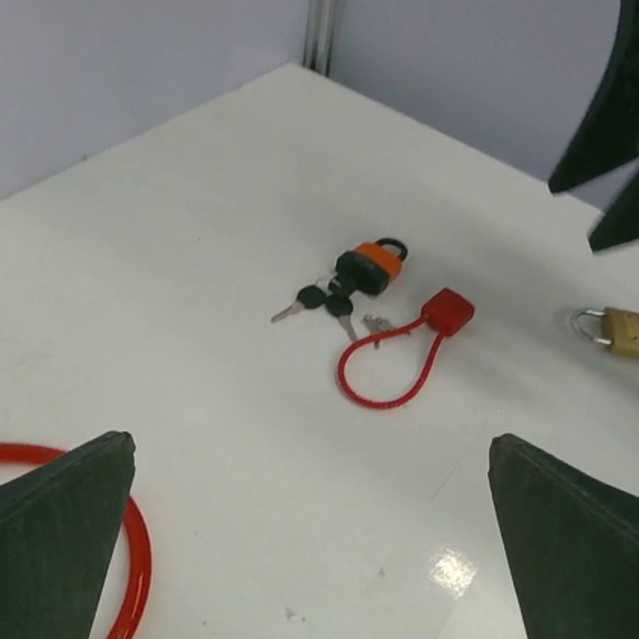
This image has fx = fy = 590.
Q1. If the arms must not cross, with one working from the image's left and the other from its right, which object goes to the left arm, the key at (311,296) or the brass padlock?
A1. the key

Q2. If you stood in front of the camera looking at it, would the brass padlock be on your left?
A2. yes

